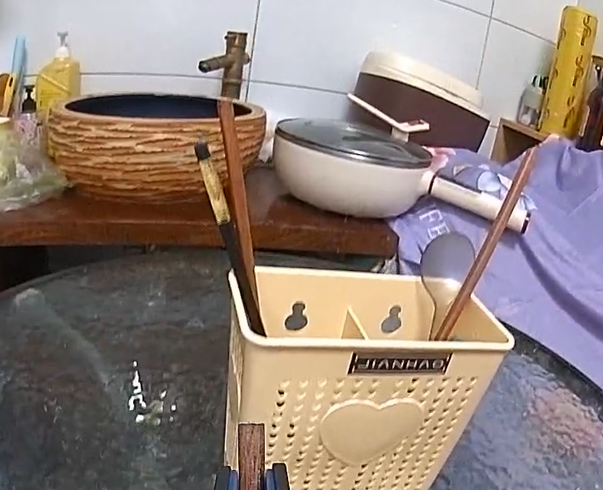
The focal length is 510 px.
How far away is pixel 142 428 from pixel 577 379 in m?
0.482

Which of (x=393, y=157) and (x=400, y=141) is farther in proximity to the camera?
(x=400, y=141)

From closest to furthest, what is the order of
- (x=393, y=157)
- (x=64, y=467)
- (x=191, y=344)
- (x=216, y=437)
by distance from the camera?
(x=64, y=467)
(x=216, y=437)
(x=191, y=344)
(x=393, y=157)

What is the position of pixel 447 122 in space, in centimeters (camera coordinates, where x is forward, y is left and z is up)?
(103.3, -30.7, 26.6)

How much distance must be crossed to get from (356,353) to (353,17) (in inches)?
43.24

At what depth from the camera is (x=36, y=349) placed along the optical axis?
16.41 inches

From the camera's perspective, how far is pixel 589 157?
3.336 ft

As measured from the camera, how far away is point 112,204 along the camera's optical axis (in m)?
0.774

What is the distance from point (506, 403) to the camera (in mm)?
465

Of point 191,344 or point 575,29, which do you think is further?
point 575,29

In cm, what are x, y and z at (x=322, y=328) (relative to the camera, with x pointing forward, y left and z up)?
(29.4, -1.2, -4.8)

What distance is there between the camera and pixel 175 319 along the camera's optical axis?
0.501 metres

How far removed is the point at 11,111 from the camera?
0.955 m

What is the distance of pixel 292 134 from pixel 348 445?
65.6 centimetres

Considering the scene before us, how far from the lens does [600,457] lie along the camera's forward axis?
0.405 metres

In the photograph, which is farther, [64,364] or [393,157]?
[393,157]

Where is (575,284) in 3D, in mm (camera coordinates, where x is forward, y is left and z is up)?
(783, -468, -47)

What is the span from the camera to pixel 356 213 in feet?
2.808

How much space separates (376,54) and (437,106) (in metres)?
0.177

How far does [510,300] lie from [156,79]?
0.860 metres

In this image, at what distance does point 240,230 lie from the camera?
25.5 centimetres

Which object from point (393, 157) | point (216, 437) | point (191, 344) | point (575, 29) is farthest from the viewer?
point (575, 29)

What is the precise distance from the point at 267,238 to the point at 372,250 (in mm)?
180
